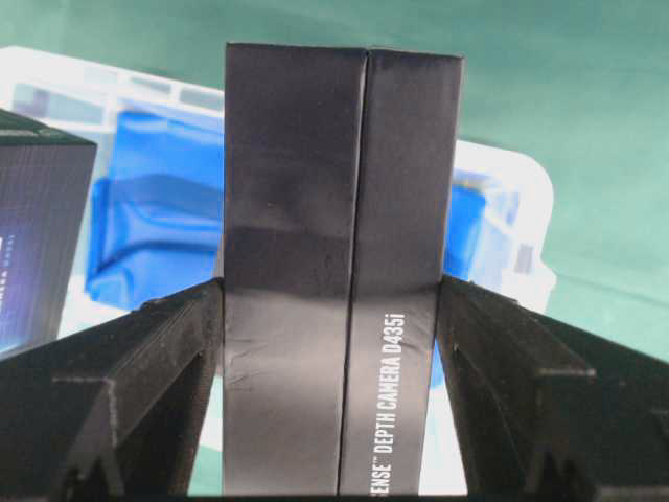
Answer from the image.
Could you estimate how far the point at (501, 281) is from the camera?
approx. 35.6 centimeters
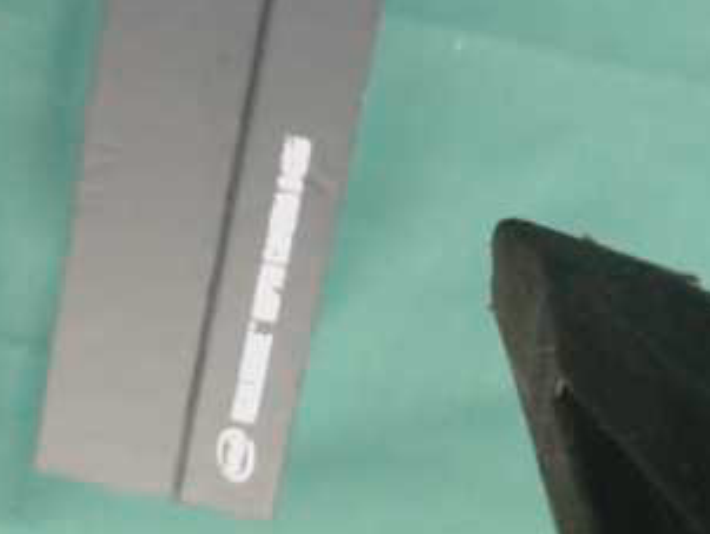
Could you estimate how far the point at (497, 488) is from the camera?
approx. 42.1 centimeters
